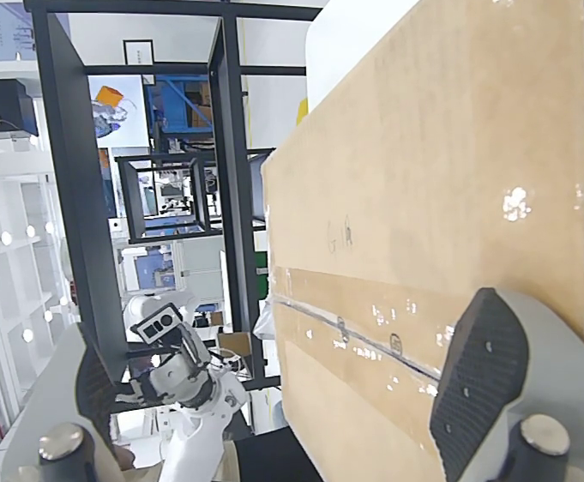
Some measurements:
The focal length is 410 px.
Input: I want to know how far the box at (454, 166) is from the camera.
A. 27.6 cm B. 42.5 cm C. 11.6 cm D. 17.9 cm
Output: C. 11.6 cm
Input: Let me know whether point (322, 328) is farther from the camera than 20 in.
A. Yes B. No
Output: B. No
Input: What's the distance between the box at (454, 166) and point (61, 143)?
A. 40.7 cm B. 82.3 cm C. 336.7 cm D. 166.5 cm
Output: B. 82.3 cm
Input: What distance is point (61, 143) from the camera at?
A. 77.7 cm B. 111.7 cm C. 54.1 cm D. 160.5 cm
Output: A. 77.7 cm
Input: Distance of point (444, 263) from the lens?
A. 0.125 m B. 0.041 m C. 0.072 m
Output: A. 0.125 m
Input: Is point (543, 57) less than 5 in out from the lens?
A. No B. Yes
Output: B. Yes
